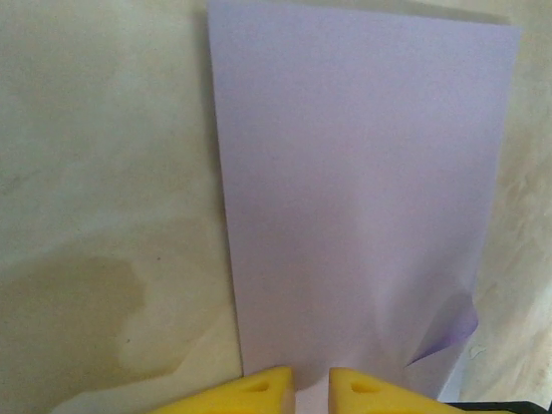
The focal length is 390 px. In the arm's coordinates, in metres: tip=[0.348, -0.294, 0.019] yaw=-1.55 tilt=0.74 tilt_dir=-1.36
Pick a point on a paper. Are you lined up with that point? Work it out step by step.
Paper: at (360, 119)
Spot straight below the gripper: (299, 378)
Offset right in the image ≈ 0.016 m
Offset up in the image ≈ 0.061 m
Image right, in the arm's axes = (cos(yaw), sin(yaw)) = (cos(-1.55), sin(-1.55)) = (0.021, -1.000)
Image up, in the arm's axes = (-sin(yaw), cos(yaw)) = (1.000, 0.021)
Move = offset right × image right + offset up × image up = 0.016 × (0.021, -1.000) + 0.061 × (1.000, 0.021) = (0.061, -0.015) m
New position = tip + move = (0.348, -0.294) + (0.061, -0.015) = (0.409, -0.309) m
Distance to move = √(0.061² + (-0.015)²) = 0.063 m
Lined up (within 0.02 m)? 0.063 ≥ 0.02, so no
